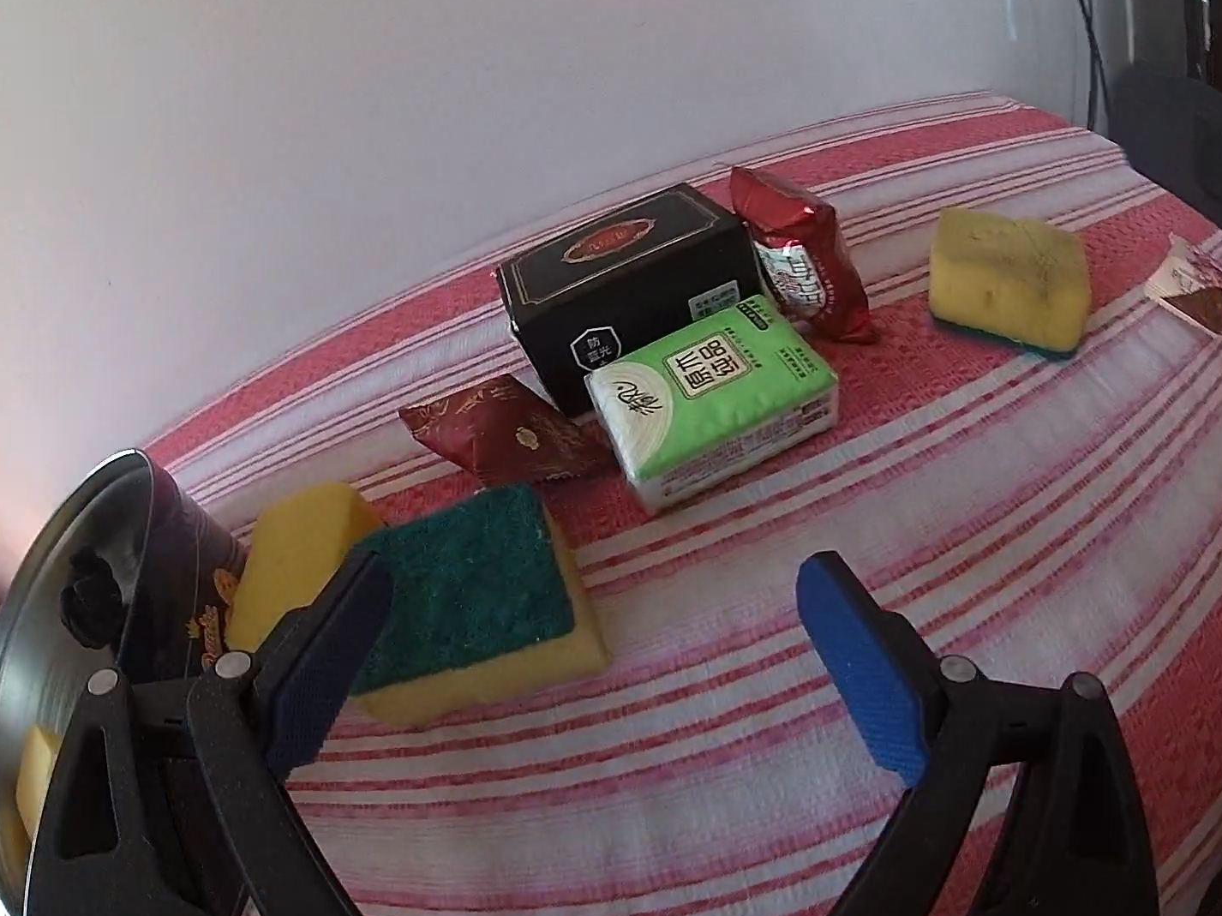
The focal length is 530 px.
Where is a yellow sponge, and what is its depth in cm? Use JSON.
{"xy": [296, 554], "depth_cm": 15.3}
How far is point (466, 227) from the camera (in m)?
0.36
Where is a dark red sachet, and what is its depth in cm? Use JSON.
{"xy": [502, 434], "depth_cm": 16.3}
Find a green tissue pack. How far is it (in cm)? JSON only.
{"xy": [712, 400], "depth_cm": 15.0}
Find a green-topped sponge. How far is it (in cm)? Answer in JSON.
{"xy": [485, 606], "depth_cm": 12.2}
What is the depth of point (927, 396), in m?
0.16
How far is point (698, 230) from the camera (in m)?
0.18
